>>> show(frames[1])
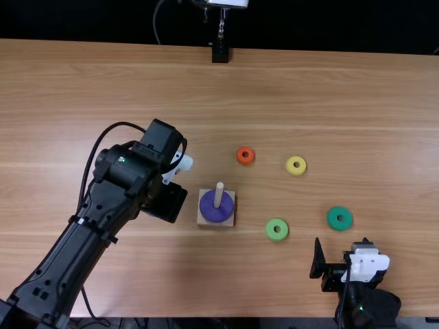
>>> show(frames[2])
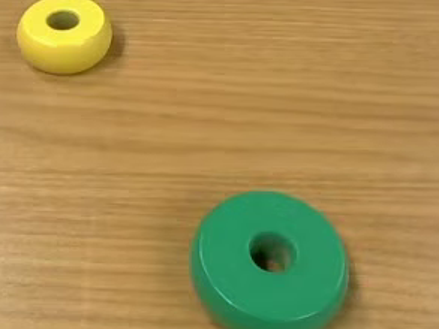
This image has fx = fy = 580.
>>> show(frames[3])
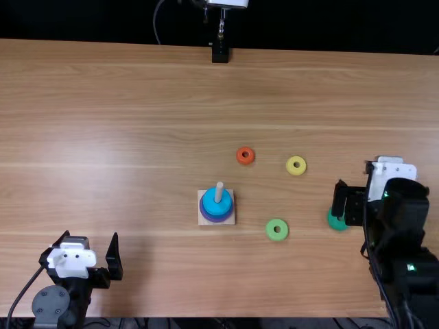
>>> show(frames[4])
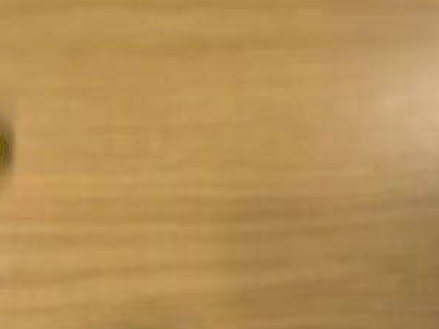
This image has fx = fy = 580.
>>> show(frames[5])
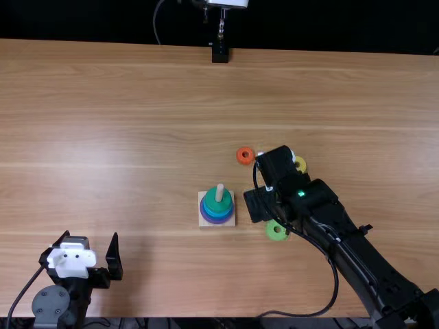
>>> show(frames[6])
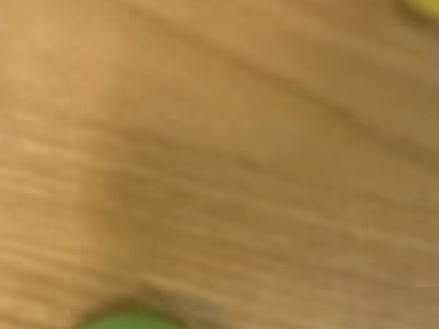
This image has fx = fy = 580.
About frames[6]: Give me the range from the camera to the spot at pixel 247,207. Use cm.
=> I'd say 18.5 centimetres.
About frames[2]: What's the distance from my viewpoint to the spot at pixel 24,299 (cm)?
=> Maybe 21.6 centimetres.
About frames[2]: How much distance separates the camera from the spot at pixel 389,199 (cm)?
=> Around 26.5 centimetres.
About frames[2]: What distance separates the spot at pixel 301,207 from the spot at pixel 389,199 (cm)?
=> My estimate is 5.4 centimetres.
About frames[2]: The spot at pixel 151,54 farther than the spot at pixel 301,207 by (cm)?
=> Something like 7.7 centimetres.
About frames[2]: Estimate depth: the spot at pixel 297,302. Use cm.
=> Estimated at 20.6 centimetres.
